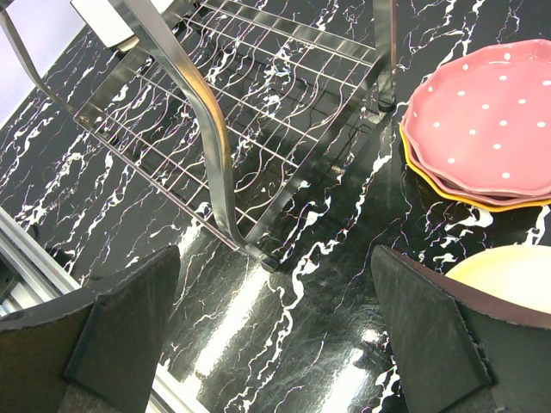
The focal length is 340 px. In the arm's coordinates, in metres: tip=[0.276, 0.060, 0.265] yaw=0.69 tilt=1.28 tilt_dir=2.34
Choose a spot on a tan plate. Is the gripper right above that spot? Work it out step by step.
Tan plate: pixel (513, 273)
Going straight down, the gripper lands at: (339, 311)
Error right in the image ≈ 0.170 m
Error up in the image ≈ 0.026 m
Image right, in the arm's axes = (cos(yaw), sin(yaw)) = (cos(0.69), sin(0.69)) = (0.771, 0.637)
Image up, in the arm's axes = (-sin(yaw), cos(yaw)) = (-0.637, 0.771)
Move = error right * image right + error up * image up = 0.170 * (0.771, 0.637) + 0.026 * (-0.637, 0.771) = (0.115, 0.128) m
Goal = tip + move = (0.276, 0.060) + (0.115, 0.128) = (0.391, 0.188) m
Length of the move = sqrt(0.115^2 + 0.128^2) = 0.172 m
Lined up (within 0.02 m)? 0.172 >= 0.02, so no
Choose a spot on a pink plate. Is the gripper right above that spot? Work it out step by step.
Pink plate: pixel (477, 126)
Going straight down, the gripper lands at: (339, 311)
Error right in the image ≈ 0.166 m
Error up in the image ≈ 0.178 m
Image right, in the arm's axes = (cos(yaw), sin(yaw)) = (cos(0.69), sin(0.69)) = (0.771, 0.637)
Image up, in the arm's axes = (-sin(yaw), cos(yaw)) = (-0.637, 0.771)
Move = error right * image right + error up * image up = 0.166 * (0.771, 0.637) + 0.178 * (-0.637, 0.771) = (0.015, 0.243) m
Goal = tip + move = (0.276, 0.060) + (0.015, 0.243) = (0.291, 0.303) m
Length of the move = sqrt(0.015^2 + 0.243^2) = 0.243 m
Lined up (within 0.02 m)? 0.243 >= 0.02, so no
